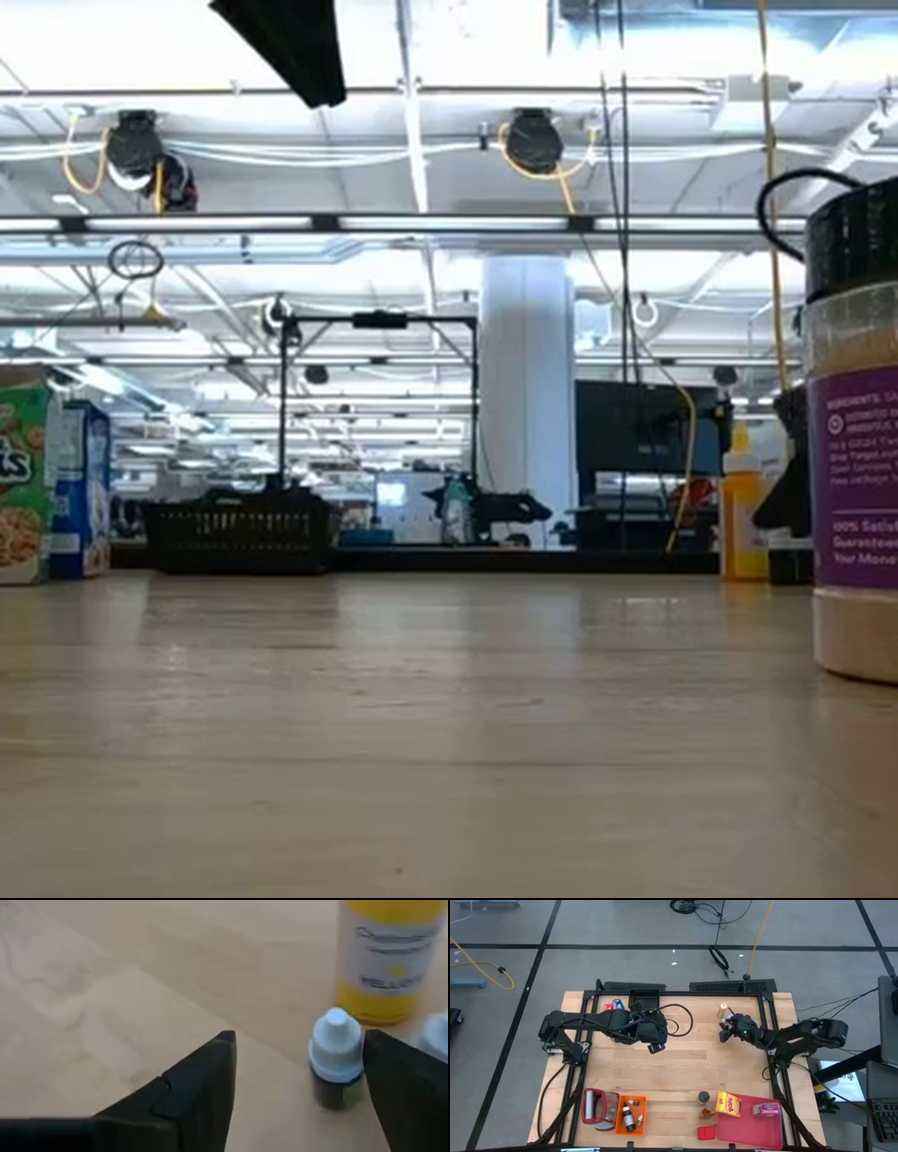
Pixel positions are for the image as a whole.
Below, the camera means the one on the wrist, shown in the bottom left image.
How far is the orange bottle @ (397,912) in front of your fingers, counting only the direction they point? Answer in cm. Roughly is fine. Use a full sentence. The along-axis distance from the fingertips to the orange bottle @ (397,912) works out to 1 centimetre.
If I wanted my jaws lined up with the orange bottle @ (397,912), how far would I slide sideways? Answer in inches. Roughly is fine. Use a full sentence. The horizontal offset in the image from the tool tip to the orange bottle @ (397,912) is 1 inch right.
